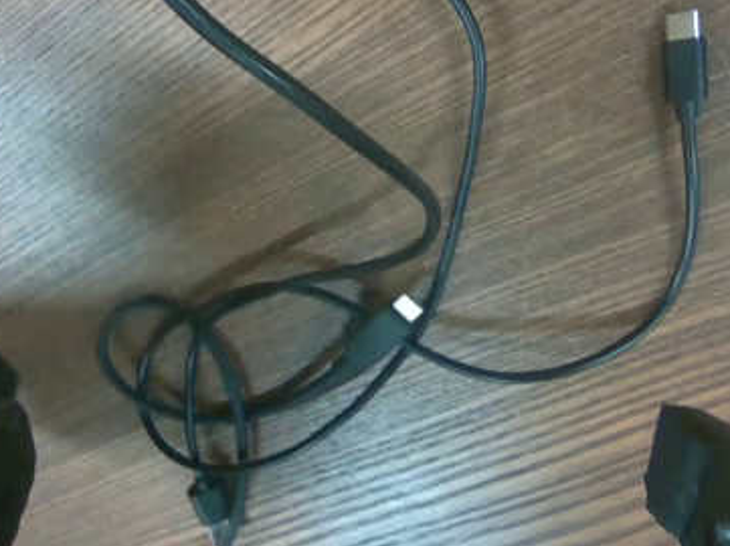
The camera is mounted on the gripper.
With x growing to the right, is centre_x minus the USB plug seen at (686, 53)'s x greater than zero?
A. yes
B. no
B
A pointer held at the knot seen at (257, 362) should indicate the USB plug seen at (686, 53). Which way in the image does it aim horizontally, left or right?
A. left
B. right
B
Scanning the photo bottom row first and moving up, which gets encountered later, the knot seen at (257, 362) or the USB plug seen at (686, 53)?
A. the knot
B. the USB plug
B
